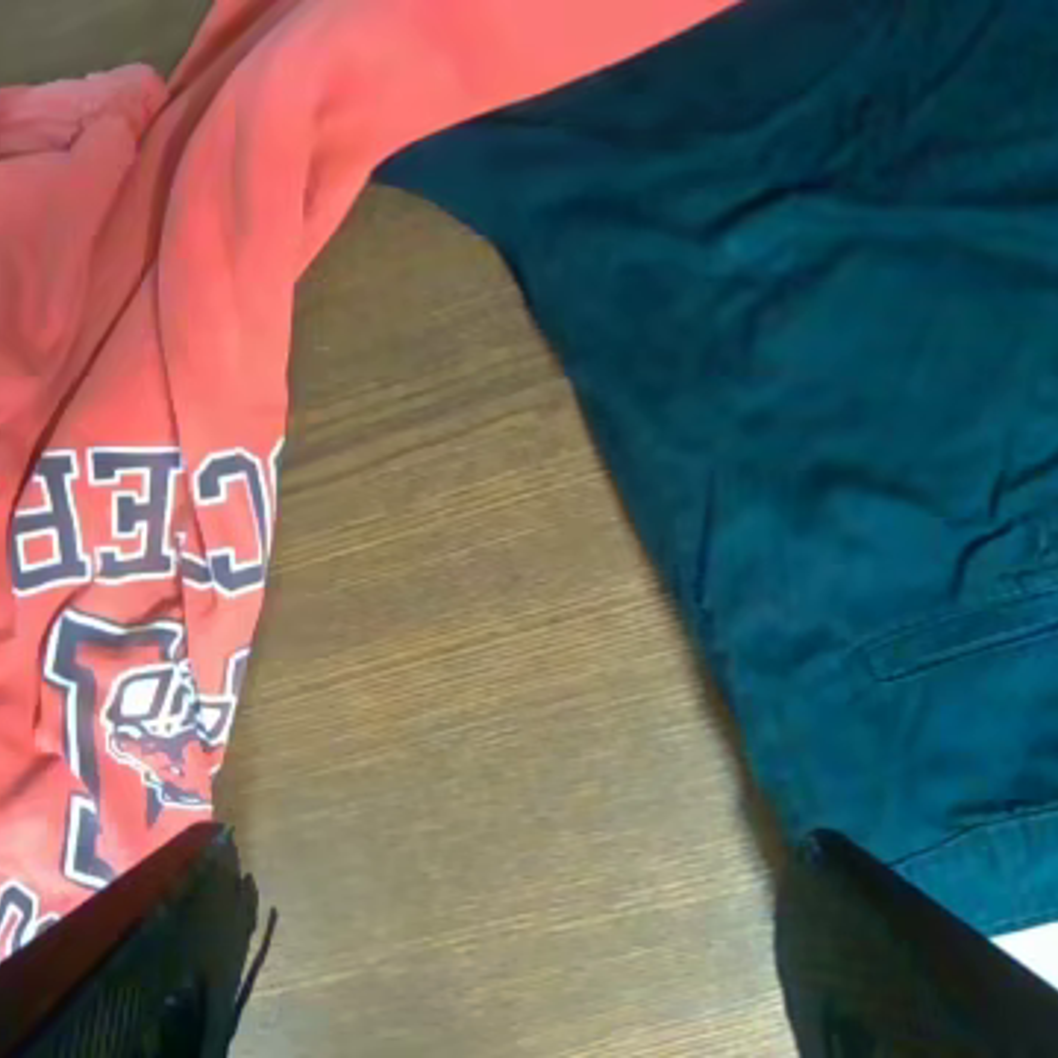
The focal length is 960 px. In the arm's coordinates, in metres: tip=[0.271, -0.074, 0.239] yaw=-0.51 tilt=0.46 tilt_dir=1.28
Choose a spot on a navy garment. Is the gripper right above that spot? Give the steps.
Navy garment: at (971, 265)
Spot straight below the gripper: (586, 639)
Error right in the picture ≈ 0.127 m
Error up in the picture ≈ 0.126 m
Picture right, in the arm's axes = (cos(yaw), sin(yaw)) = (cos(-0.51), sin(-0.51)) = (0.873, -0.488)
Picture up, in the arm's axes = (-sin(yaw), cos(yaw)) = (0.488, 0.873)
Move = error right × picture right + error up × picture up = 0.127 × (0.873, -0.488) + 0.126 × (0.488, 0.873) = (0.172, 0.048) m
Goal = tip + move = (0.271, -0.074) + (0.172, 0.048) = (0.443, -0.026) m
Distance to move = √(0.172² + 0.048²) = 0.179 m
Lined up (within 0.02 m)? 0.179 ≥ 0.02, so no
